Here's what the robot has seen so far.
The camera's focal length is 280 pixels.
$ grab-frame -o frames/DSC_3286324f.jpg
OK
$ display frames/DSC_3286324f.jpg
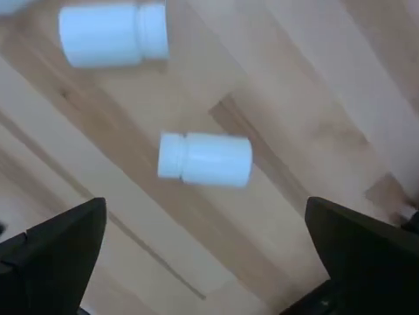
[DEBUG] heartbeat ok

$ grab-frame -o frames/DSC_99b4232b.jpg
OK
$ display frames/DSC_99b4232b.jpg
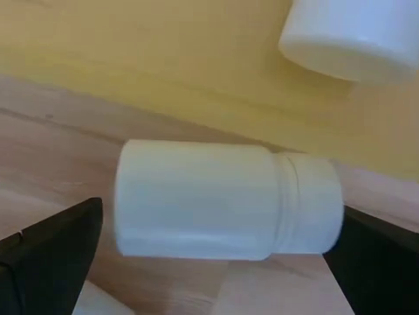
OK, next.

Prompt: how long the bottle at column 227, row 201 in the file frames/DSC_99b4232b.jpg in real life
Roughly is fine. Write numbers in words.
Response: seven centimetres

